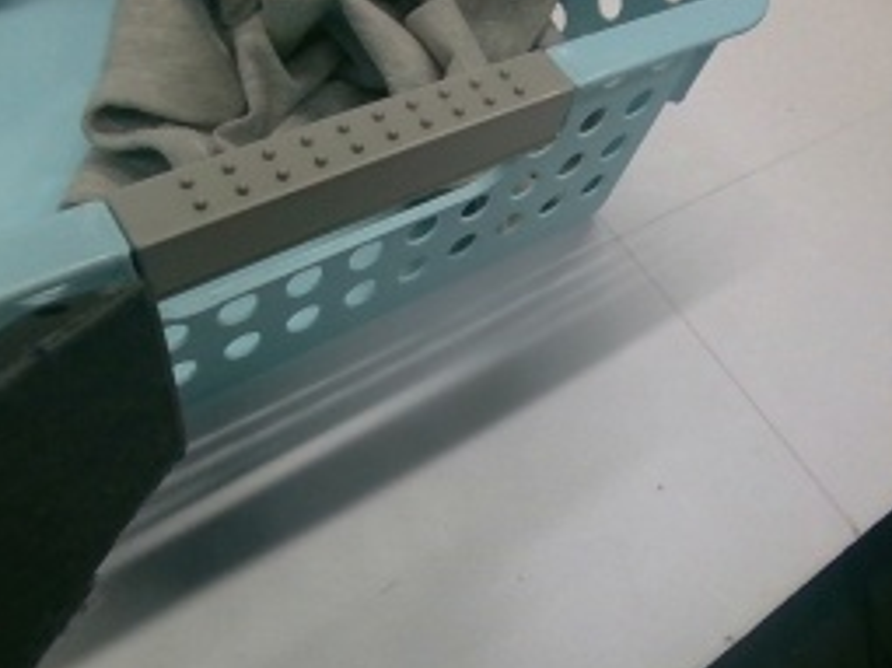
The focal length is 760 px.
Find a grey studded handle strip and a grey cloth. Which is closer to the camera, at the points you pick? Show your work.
Grey studded handle strip: at (246, 204), depth ≈ 10.7 cm
Grey cloth: at (260, 43), depth ≈ 19.0 cm
Compare the depths: 10.7 < 19.0
Closer: grey studded handle strip
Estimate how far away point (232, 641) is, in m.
0.157
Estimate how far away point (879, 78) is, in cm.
29.2
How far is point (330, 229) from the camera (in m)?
0.122
